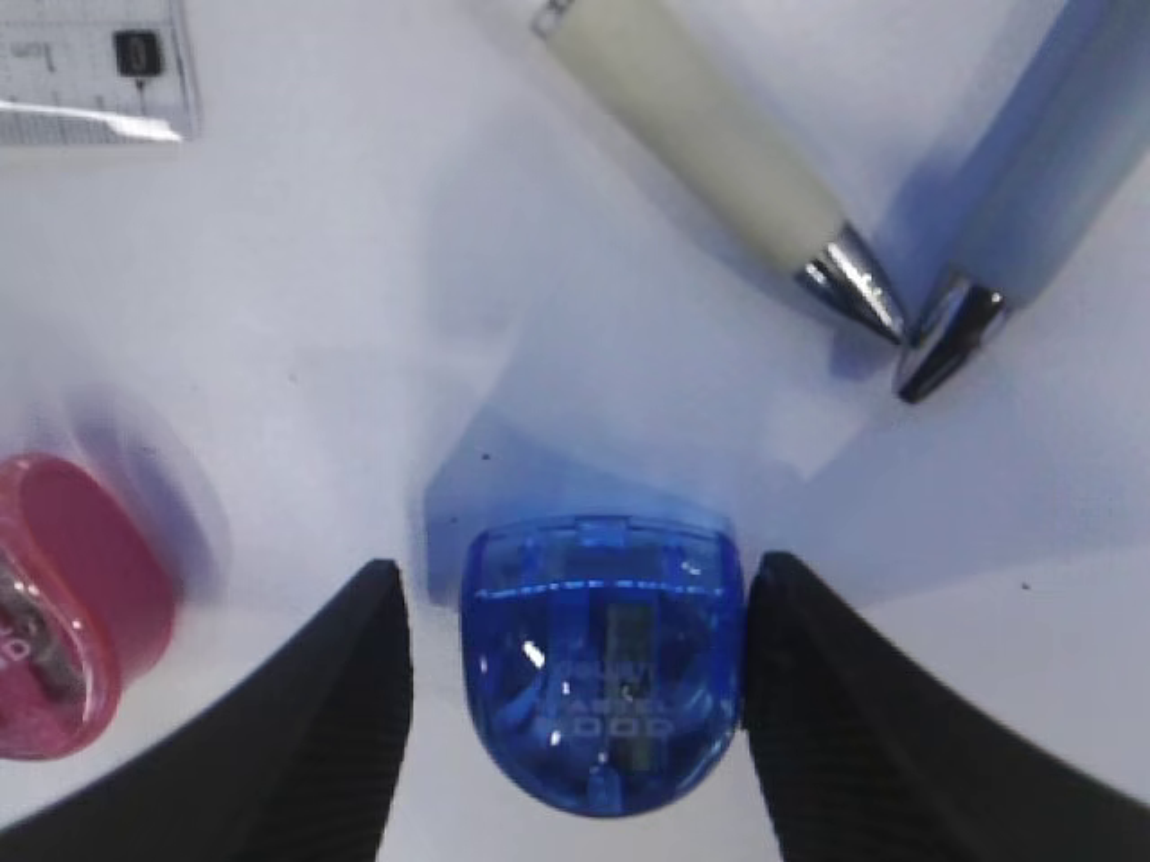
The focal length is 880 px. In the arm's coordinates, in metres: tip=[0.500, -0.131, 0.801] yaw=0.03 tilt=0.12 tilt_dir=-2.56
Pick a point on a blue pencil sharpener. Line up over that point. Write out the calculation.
Blue pencil sharpener: pixel (601, 624)
Spot straight below the gripper: (570, 581)
Gap right in the picture: about 0.005 m
Gap up in the picture: about 0.005 m (as if seen from straight overhead; perspective puts the point's pixel below the landing spot)
Picture right, in the arm's axes = (cos(yaw), sin(yaw)) = (cos(0.03), sin(0.03)) = (1.000, 0.030)
Picture up, in the arm's axes = (-sin(yaw), cos(yaw)) = (-0.030, 1.000)
Move = gap right * picture right + gap up * picture up = 0.005 * (1.000, 0.030) + 0.005 * (-0.030, 1.000) = (0.005, 0.005) m
New position = tip + move = (0.500, -0.131) + (0.005, 0.005) = (0.505, -0.126) m
Length of the move = sqrt(0.005^2 + 0.005^2) = 0.007 m
Lined up before moving (within 0.02 m)? 0.007 < 0.02, so yes
